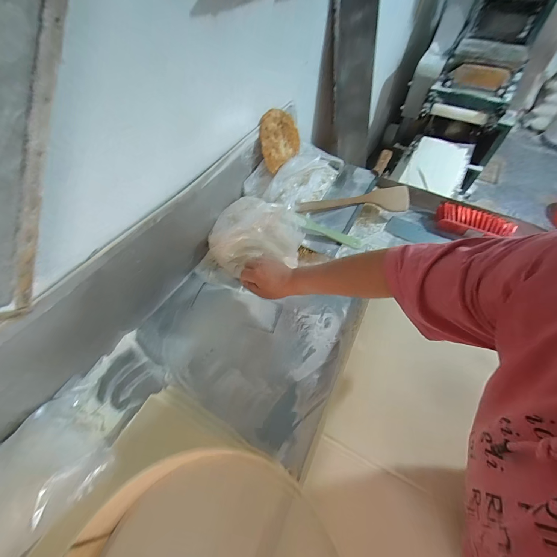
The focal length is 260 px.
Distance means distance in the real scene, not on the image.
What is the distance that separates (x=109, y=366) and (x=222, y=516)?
0.34m

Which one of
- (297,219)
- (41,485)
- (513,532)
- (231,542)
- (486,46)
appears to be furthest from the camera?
(486,46)

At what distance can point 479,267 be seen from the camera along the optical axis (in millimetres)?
268

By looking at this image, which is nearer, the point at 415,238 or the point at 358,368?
the point at 358,368

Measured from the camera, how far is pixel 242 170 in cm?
66.0

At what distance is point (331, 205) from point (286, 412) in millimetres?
494

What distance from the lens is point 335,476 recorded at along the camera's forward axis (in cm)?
37.9

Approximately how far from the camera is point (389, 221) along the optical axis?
729mm

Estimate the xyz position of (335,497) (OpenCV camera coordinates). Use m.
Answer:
(0.080, 0.309, 0.364)

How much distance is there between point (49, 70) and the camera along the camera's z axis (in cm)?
24.3

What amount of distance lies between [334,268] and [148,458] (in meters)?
0.42

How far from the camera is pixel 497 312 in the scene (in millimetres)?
248

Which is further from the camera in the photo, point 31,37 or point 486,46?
point 486,46

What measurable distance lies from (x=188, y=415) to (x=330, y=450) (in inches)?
9.65

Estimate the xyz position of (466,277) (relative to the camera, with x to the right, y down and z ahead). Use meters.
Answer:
(0.204, -0.001, 0.280)

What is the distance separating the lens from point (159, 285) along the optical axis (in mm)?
599

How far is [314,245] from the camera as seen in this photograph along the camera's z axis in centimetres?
62.7

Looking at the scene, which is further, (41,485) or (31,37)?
(41,485)

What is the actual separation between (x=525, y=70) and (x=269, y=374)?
178.8 centimetres

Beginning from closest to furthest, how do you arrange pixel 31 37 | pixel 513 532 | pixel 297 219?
pixel 513 532, pixel 31 37, pixel 297 219

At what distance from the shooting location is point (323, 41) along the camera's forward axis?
0.78m

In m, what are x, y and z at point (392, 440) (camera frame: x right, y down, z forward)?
(0.178, 0.252, 0.402)

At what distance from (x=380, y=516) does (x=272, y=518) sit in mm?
148
